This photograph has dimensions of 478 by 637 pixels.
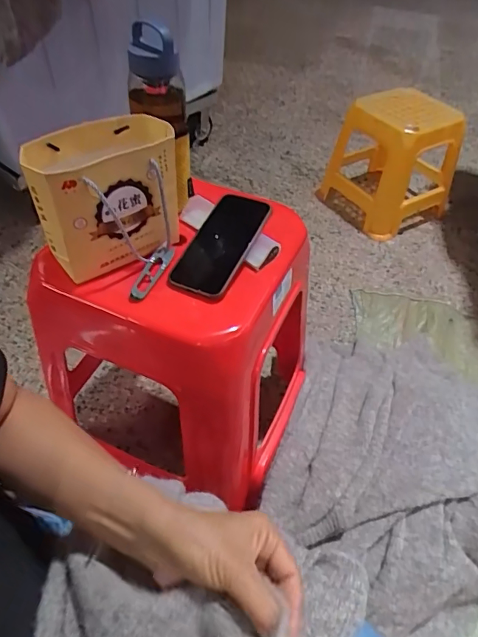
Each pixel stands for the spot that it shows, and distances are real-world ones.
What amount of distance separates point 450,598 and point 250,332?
0.555 metres

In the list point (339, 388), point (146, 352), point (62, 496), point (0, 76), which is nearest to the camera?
point (62, 496)

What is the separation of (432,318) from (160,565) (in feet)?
3.232

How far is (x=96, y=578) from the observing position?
366mm

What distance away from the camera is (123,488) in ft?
1.198

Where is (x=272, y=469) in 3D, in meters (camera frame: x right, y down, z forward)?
(0.055, 0.249, 0.774)

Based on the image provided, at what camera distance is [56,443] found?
1.272 ft

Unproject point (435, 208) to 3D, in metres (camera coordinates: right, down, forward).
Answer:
(0.585, -0.326, 1.393)

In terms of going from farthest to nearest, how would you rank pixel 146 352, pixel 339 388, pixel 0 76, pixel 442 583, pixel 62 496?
pixel 0 76 > pixel 339 388 > pixel 442 583 > pixel 146 352 > pixel 62 496

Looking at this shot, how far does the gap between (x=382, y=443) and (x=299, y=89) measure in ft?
5.481

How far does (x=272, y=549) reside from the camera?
0.351 metres

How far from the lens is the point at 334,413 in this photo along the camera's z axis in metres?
0.860

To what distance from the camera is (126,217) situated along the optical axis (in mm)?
545

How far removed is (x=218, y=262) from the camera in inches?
27.68

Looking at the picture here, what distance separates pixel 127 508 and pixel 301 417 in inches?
20.00

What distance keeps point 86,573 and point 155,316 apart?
0.874 feet

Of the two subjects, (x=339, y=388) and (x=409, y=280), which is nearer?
(x=339, y=388)

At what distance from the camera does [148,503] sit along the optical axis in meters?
0.354

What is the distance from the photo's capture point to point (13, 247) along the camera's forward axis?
4.274 feet

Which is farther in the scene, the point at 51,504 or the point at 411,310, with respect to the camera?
the point at 411,310

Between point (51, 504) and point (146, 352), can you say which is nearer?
point (51, 504)

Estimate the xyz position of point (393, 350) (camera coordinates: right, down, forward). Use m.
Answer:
(0.367, 0.076, 1.117)

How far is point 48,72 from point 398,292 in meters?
1.014
